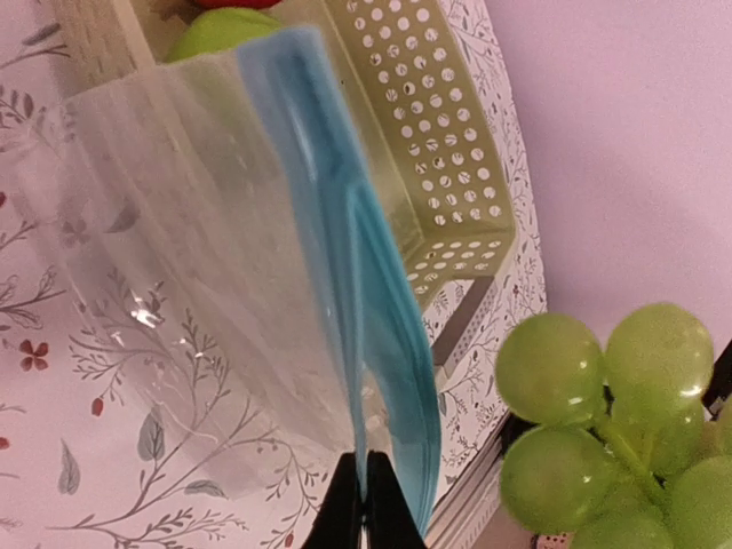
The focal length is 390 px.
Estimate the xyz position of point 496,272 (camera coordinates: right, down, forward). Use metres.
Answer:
(0.086, 0.002, 0.239)

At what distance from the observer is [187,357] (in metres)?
0.172

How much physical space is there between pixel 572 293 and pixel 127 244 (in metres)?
0.695

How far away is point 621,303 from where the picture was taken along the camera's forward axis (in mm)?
593

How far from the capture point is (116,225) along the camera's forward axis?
0.149 metres

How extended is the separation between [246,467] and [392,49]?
0.922ft

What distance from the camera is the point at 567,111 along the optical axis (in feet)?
1.796

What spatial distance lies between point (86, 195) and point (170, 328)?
73 millimetres

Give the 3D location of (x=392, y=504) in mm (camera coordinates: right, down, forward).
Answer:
(6, 47, 68)

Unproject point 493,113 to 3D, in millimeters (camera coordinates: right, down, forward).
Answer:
(176, -209, 476)

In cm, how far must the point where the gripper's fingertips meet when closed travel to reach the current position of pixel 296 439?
13.9

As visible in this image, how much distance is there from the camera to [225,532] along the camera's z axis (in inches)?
6.84

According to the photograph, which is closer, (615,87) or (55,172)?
(55,172)

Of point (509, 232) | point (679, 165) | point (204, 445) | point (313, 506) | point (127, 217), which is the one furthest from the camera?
point (679, 165)

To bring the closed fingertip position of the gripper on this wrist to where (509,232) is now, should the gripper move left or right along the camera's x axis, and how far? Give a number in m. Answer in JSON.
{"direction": "right", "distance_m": 0.107}

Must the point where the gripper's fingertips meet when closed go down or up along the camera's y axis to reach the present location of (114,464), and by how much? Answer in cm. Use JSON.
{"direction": "down", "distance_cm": 3.7}

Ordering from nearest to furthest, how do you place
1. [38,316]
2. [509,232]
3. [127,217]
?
[38,316] < [127,217] < [509,232]

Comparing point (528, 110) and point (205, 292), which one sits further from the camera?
point (528, 110)

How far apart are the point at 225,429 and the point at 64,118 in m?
0.170

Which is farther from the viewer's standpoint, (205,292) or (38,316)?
(205,292)

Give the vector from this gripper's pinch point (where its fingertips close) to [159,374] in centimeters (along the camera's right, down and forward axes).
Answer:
(-9.4, -0.3, 6.6)

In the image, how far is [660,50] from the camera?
41.9 cm

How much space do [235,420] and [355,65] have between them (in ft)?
0.830

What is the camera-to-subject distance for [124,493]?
0.452ft

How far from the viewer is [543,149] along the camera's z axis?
0.594 metres

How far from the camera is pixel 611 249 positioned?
0.577m
